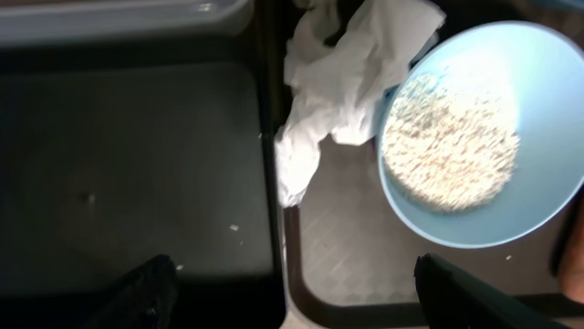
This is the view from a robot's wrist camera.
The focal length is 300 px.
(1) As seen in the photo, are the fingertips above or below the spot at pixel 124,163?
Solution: below
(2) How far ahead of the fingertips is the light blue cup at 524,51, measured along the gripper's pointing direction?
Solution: 0.093 m
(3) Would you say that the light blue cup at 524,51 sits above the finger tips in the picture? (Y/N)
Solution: Y
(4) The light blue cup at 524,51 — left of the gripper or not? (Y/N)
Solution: N
